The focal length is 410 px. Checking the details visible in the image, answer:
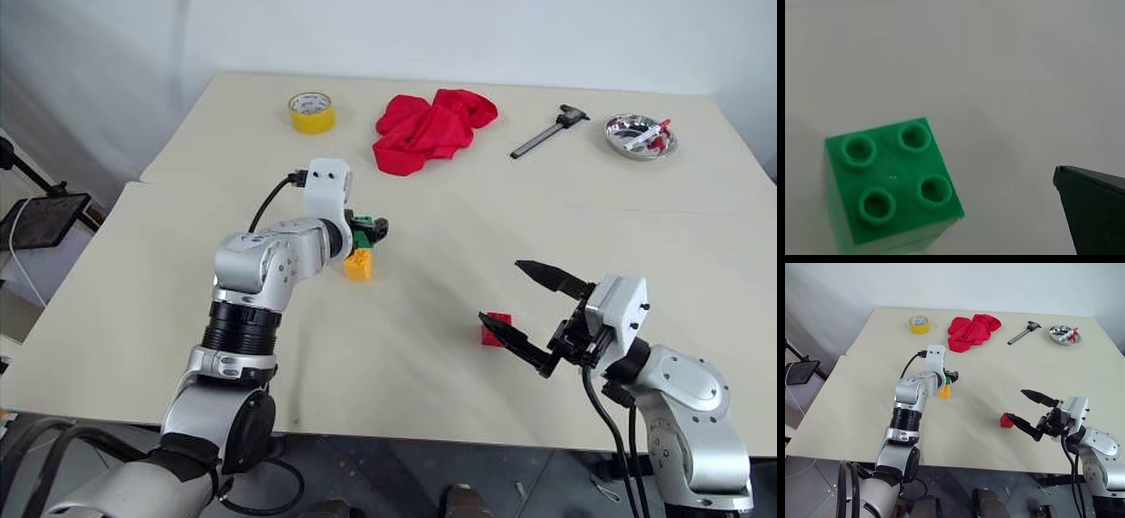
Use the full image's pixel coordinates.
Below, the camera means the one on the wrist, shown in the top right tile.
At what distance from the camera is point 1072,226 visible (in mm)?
98

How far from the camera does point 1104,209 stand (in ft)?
0.283

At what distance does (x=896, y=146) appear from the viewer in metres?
0.115

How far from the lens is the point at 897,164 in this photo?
4.42 inches

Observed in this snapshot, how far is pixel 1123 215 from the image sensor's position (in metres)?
0.080

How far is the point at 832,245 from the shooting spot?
0.123 metres

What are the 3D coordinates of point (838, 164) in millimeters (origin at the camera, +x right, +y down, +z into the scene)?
(-31, 10, 107)

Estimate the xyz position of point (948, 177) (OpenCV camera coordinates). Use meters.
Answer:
(-0.002, 0.014, 0.114)

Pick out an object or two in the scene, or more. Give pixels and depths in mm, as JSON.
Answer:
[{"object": "green cube", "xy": [892, 186], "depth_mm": 108}]

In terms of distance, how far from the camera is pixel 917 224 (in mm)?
105

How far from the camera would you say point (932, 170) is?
4.50 inches
